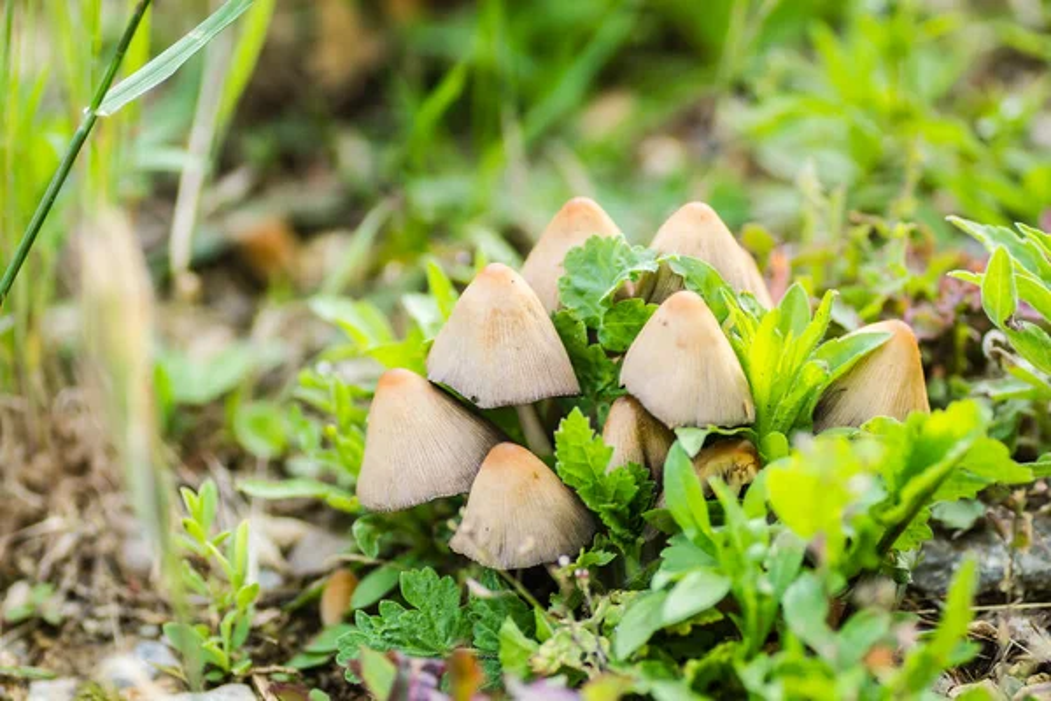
> From this vantage point, how far off is the mushroom cluster, in centimeters? Tell me briefly.
From the lens, the mushroom cluster is about 33.0 centimeters away.
> From this vantage point, how far off is the green leaf at (599,482), in centimeters? Tell me briefly.
From the lens, the green leaf at (599,482) is about 32.3 centimeters away.
> From this vantage point, how far off is the small mushroom at (503,349), in centimeters? Tell me briefly.
From the lens, the small mushroom at (503,349) is about 32.9 centimeters away.
> From this vantage point, how far off is the rock at (137,666), in centimeters? Tell me briefly.
From the lens, the rock at (137,666) is about 36.2 centimeters away.
